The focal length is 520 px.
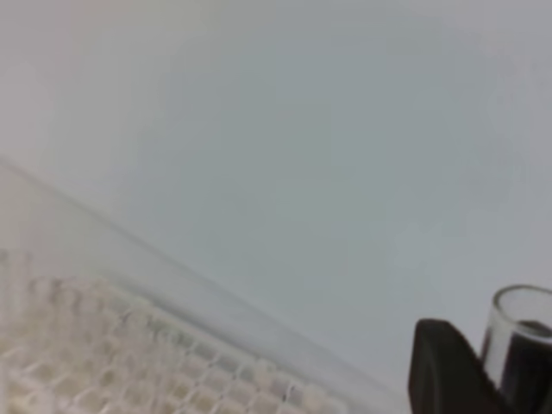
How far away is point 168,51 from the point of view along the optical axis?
29.0 centimetres

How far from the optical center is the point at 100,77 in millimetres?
308

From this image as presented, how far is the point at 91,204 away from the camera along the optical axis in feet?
1.173

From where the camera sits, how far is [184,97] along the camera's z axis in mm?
297

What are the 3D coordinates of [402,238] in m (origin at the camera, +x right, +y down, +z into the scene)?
(0.076, 0.009, 0.294)

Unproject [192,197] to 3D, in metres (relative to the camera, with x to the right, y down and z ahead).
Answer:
(-0.046, -0.015, 0.325)

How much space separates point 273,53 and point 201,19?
43mm

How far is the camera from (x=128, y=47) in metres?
0.295

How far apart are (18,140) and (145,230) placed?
106 millimetres

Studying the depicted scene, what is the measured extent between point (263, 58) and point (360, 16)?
0.054 meters

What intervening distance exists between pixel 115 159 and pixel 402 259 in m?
0.185

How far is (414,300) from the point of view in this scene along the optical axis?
12.07 inches

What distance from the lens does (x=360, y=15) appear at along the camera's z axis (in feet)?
0.842

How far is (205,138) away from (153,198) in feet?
0.188

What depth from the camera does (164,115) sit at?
1.001ft

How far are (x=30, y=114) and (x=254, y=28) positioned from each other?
163 mm

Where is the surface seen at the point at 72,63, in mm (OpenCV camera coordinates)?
(-114, -93, 310)

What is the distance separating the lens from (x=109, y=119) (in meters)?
0.318
